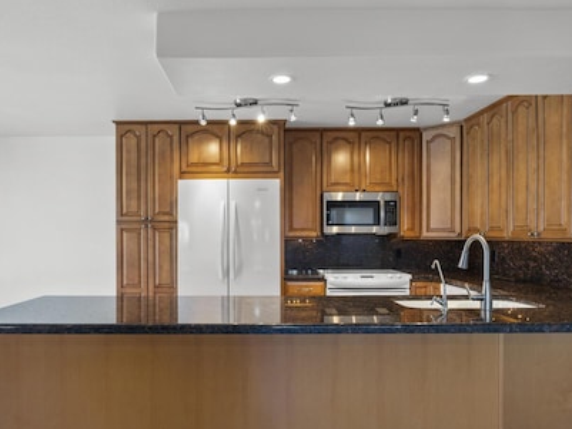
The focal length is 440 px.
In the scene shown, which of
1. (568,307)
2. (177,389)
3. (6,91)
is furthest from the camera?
(6,91)

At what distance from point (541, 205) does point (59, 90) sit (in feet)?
11.3

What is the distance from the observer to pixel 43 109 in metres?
3.58

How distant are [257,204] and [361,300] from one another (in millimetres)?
1554

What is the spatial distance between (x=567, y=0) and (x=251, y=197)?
2442 mm

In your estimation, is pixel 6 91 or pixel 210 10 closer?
pixel 210 10

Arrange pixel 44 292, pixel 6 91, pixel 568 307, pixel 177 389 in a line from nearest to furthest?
pixel 177 389, pixel 568 307, pixel 6 91, pixel 44 292

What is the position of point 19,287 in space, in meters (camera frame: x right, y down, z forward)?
(-2.89, 0.79, 4.47)

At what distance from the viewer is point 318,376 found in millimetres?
2023

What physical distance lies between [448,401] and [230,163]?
8.51 ft

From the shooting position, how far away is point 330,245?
4685 millimetres

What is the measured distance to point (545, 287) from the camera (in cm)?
339

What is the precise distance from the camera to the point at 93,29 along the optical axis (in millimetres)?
2190

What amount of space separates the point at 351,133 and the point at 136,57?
2359mm

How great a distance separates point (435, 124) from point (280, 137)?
1.47 meters

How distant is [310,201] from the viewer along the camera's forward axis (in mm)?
4318

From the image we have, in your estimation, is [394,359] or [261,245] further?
[261,245]

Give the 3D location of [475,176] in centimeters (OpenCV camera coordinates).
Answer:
(158, -32, 387)

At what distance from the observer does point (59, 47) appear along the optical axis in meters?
2.40

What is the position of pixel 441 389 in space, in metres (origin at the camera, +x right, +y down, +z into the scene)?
(0.72, 0.82, 2.07)

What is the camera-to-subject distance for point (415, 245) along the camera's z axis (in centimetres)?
475

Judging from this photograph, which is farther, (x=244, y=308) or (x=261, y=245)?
(x=261, y=245)

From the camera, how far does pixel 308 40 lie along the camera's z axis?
209 centimetres
